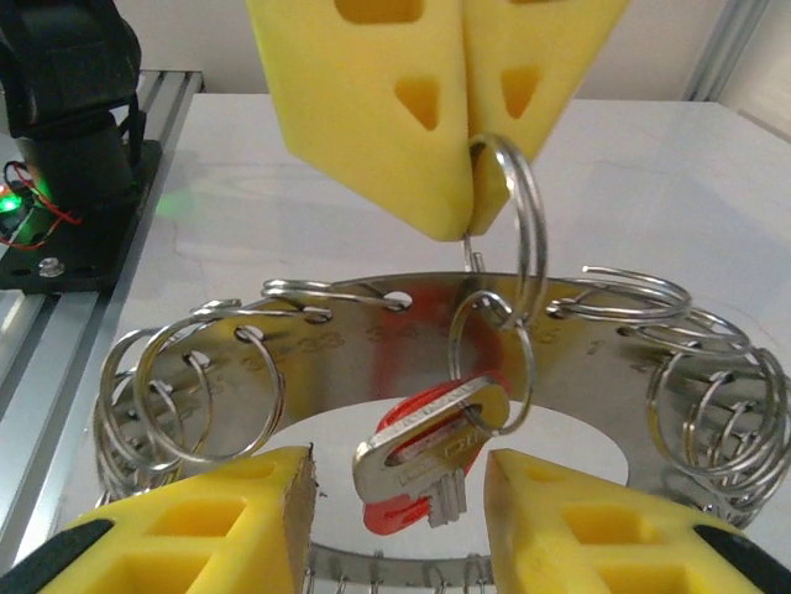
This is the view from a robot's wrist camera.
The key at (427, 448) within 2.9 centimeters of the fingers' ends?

Yes

